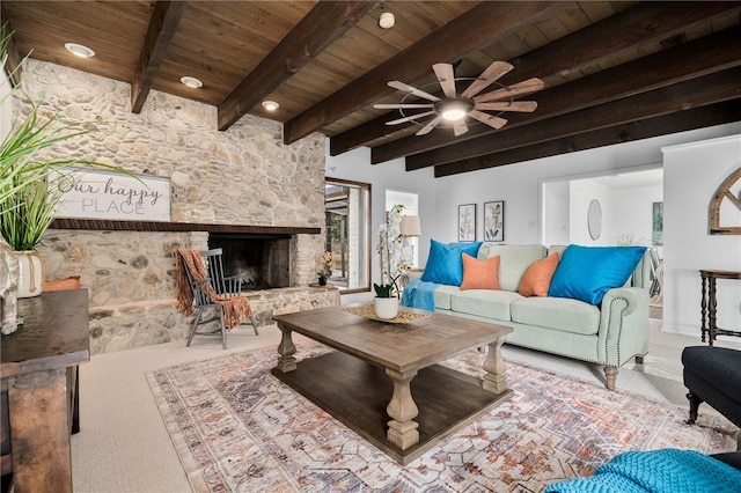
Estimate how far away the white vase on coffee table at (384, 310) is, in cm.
241.8
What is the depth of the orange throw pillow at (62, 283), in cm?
258.3
